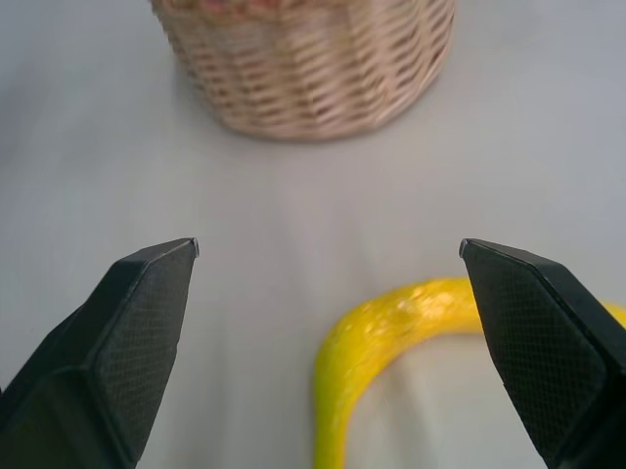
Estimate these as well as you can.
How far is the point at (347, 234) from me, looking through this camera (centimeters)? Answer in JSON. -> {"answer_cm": 20.0}
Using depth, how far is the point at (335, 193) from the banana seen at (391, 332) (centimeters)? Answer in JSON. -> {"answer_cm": 9.5}
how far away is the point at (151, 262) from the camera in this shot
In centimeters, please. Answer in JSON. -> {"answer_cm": 7.5}
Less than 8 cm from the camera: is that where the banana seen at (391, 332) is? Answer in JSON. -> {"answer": false}
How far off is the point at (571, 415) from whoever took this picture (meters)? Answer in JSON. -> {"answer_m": 0.061}
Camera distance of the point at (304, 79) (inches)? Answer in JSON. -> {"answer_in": 8.2}
